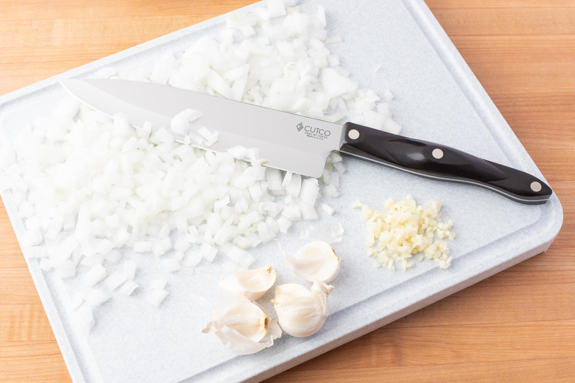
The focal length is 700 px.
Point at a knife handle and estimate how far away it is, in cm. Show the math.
Location: (441, 164)
Edges: (345, 136), (552, 193)
Apparent size = √((552 - 345)² + (193 - 136)²) = 215 px
Actual size ≈ 14.4 cm
Depth = focal length · actual size / apparent size = 700 · 14.4 / 215 = 46.9 cm
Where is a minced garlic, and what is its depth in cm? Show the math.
Location: (406, 233)
Edges: (353, 206), (453, 238)
Apparent size = √((453 - 353)² + (238 - 206)²) = 105 px
Actual size ≈ 6.9 cm
Depth = focal length · actual size / apparent size = 700 · 6.9 / 105 = 46.0 cm
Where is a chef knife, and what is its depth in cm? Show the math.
Location: (302, 137)
Edges: (64, 86), (550, 192)
Apparent size = √((550 - 64)² + (192 - 86)²) = 497 px
Actual size ≈ 33.7 cm
Depth = focal length · actual size / apparent size = 700 · 33.7 / 497 = 47.5 cm
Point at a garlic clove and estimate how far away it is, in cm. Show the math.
Location: (242, 325)
Edges: (213, 310), (273, 340)
Apparent size = √((273 - 213)² + (340 - 310)²) = 67 px
Actual size ≈ 4.0 cm
Depth = focal length · actual size / apparent size = 700 · 4.0 / 67 = 41.8 cm
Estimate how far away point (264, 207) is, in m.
0.471
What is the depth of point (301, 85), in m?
0.503
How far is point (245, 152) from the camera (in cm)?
47.3
